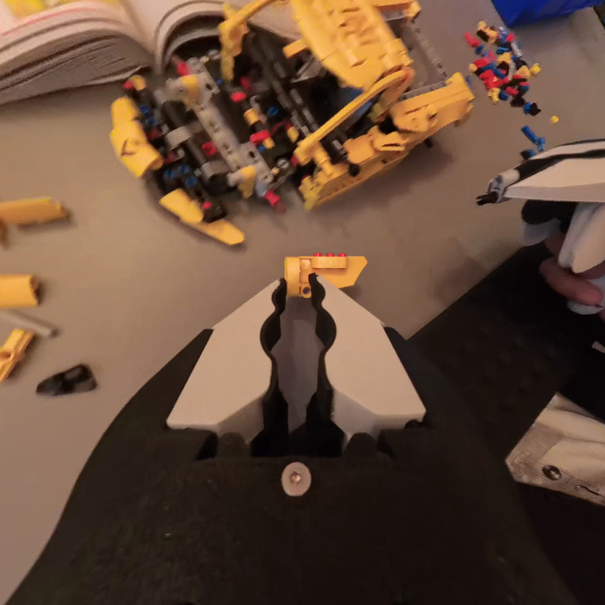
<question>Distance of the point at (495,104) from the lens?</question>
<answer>Around 11.4 in.</answer>
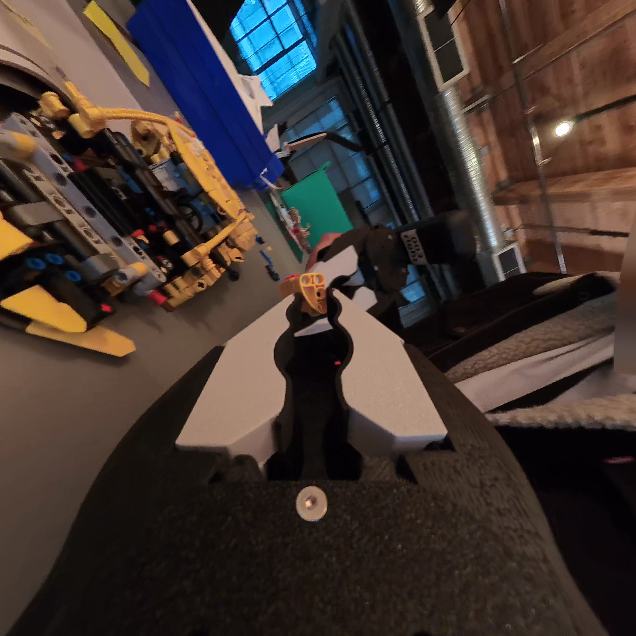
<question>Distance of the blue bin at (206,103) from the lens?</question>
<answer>Around 17.9 in.</answer>
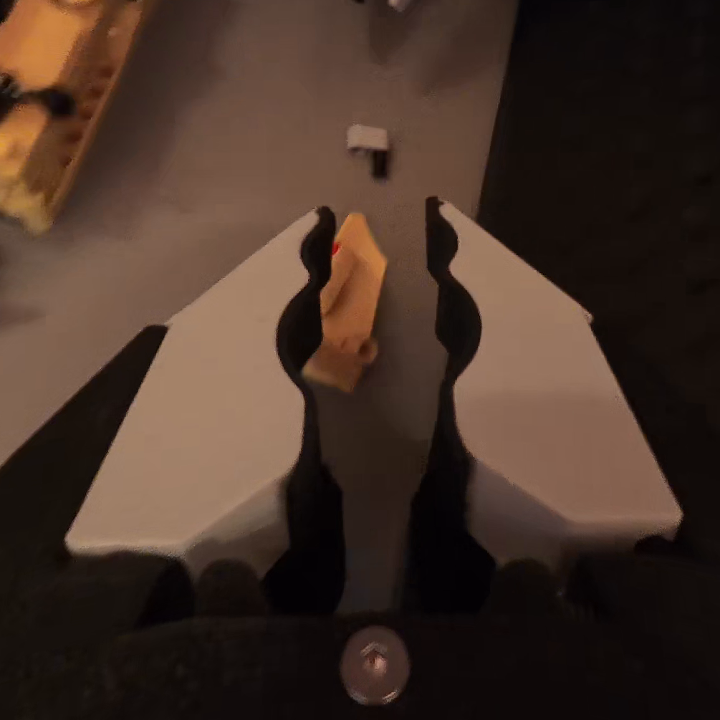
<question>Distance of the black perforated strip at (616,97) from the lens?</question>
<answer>Around 7.9 in.</answer>
